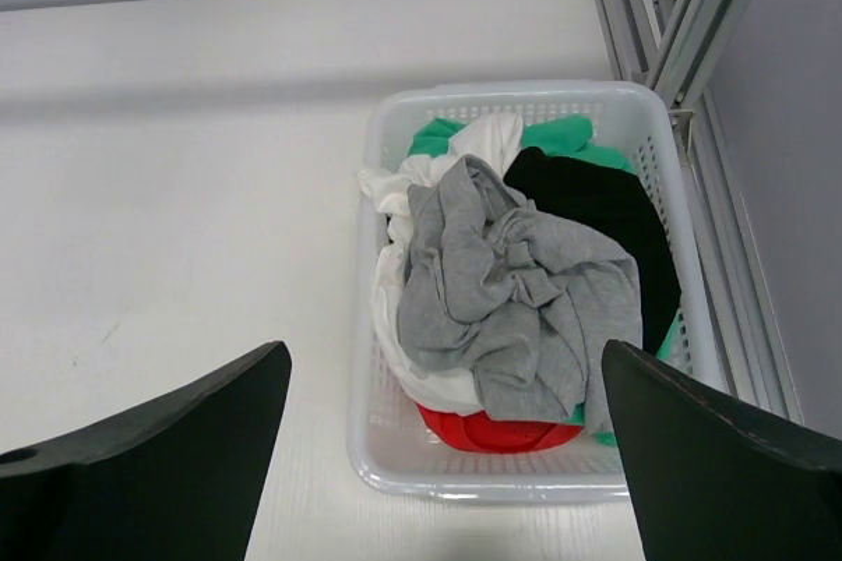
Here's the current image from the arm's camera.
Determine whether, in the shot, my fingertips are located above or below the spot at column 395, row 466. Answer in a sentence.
In the shot, the fingertips are above the spot at column 395, row 466.
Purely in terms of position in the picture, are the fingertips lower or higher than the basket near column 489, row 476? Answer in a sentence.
In the picture, the fingertips appear higher than the basket near column 489, row 476.
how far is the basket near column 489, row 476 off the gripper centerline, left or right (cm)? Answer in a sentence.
The off-center distance of the basket near column 489, row 476 from the gripper centerline is 2.9 centimeters right.
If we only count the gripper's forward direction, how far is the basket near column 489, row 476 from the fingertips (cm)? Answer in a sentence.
Projected onto the approach axis, the distance from the fingertips to the basket near column 489, row 476 comes to 5.4 centimeters.
